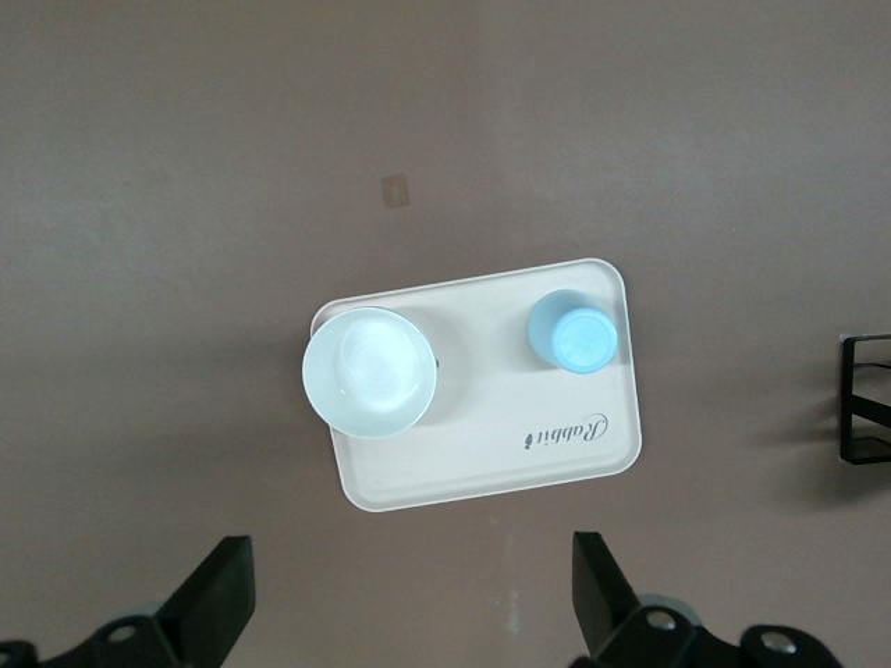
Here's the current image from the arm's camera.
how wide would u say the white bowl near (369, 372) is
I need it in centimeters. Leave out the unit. 12.0
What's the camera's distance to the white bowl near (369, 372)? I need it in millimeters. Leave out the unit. 520
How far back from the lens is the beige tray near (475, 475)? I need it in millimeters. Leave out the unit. 555
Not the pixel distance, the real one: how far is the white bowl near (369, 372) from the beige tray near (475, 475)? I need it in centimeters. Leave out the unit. 15.3
